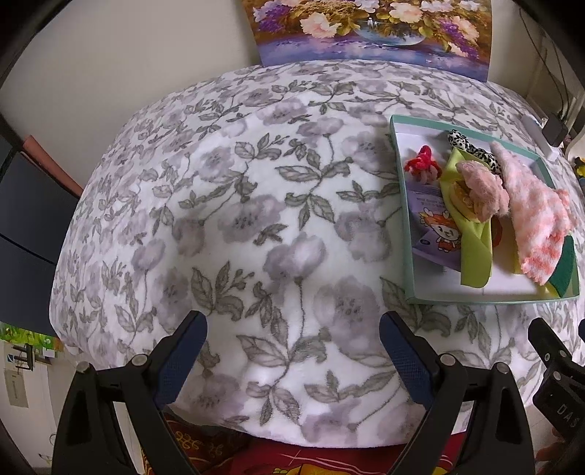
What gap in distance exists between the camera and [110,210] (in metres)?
0.33

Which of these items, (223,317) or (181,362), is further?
(223,317)

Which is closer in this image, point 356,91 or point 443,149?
point 443,149

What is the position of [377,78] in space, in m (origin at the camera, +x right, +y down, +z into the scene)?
(0.166, -0.334, 0.316)

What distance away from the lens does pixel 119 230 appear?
297 millimetres

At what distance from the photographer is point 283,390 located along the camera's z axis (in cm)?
17.3

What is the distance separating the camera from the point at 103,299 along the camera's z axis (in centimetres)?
25.4

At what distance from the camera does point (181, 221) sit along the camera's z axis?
0.27m

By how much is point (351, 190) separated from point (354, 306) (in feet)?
0.41

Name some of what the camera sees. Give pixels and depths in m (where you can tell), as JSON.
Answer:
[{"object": "red hair tie", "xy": [421, 163]}, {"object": "blanket", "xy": [219, 205], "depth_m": 0.263}, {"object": "tray", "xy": [402, 219]}]

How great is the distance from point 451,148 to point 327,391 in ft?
1.08

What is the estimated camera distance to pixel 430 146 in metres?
0.23

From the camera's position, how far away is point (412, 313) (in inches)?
6.95

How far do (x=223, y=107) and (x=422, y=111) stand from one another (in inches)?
14.15

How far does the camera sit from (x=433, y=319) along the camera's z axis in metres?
0.17

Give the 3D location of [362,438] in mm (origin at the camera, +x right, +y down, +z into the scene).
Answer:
(63, 167, 140)

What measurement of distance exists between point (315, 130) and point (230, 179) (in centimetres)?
13.7

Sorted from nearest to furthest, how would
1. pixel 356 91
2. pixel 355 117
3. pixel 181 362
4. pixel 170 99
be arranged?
pixel 181 362 → pixel 355 117 → pixel 356 91 → pixel 170 99
